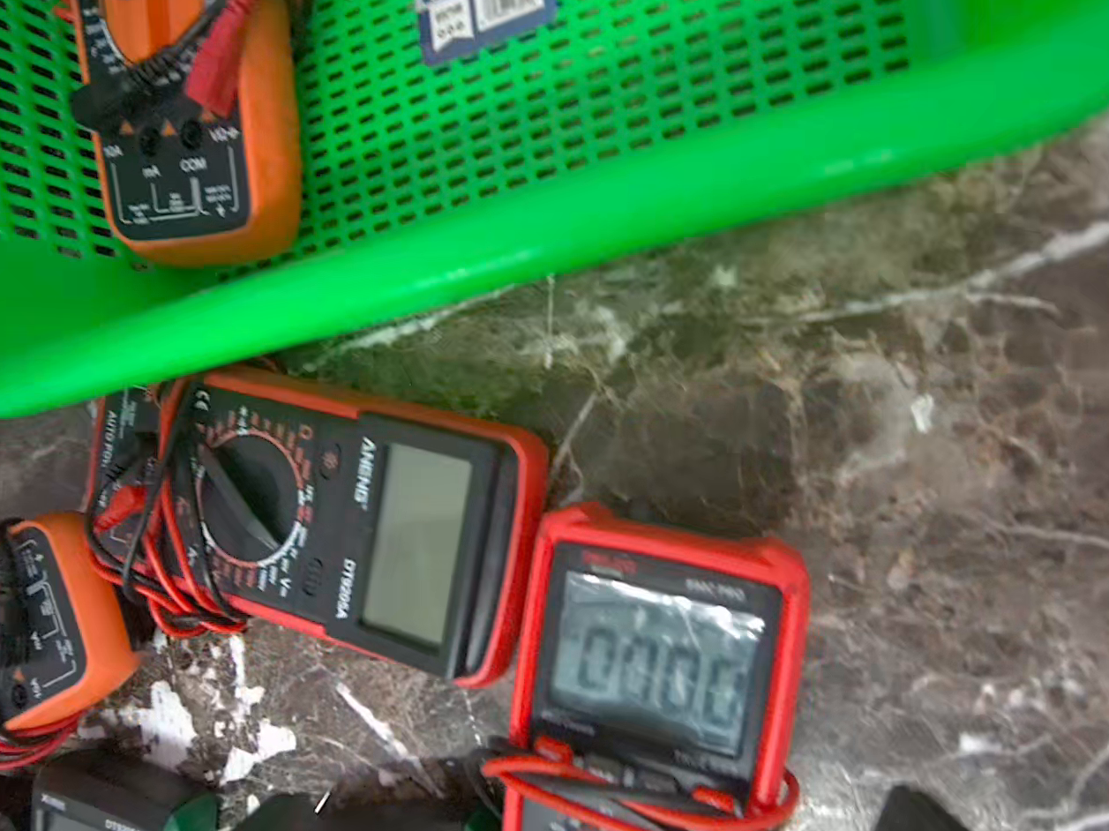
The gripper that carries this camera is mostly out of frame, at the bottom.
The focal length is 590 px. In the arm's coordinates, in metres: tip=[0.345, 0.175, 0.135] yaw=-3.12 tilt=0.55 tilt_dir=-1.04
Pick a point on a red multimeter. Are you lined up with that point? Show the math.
Red multimeter: at (666, 617)
Where the gripper would land: (672, 686)
Gap right in the image ≈ -0.002 m
Gap up in the image ≈ 0.018 m
Image right, in the arm's axes = (cos(yaw), sin(yaw)) = (cos(-3.12), sin(-3.12)) = (-1.000, -0.022)
Image up, in the arm's axes = (-sin(yaw), cos(yaw)) = (0.022, -1.000)
Move = gap right × image right + gap up × image up = -0.002 × (-1.000, -0.022) + 0.018 × (0.022, -1.000) = (0.002, -0.018) m
Target = tip + move = (0.345, 0.175) + (0.002, -0.018) = (0.347, 0.157) m
Length of the move = √(0.002² + (-0.018)²) = 0.018 m
Lined up (within 0.02 m)? 0.018 < 0.02, so yes
